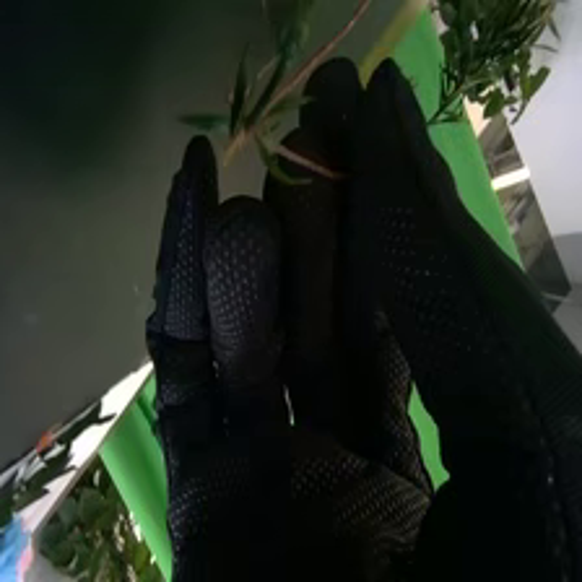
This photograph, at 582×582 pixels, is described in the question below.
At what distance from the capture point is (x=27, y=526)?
0.311 metres

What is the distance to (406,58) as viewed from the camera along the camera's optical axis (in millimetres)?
1232

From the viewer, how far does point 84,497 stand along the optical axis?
2.833 metres

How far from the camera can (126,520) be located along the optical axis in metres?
3.043

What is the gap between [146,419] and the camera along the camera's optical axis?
145.3 centimetres

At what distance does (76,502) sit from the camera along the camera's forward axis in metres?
2.813

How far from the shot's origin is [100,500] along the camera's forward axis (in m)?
2.857

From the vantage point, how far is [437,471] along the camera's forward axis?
1.498m

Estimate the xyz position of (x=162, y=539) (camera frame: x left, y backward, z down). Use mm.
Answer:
(651, -1445, 698)

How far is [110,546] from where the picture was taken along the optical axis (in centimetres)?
293.2
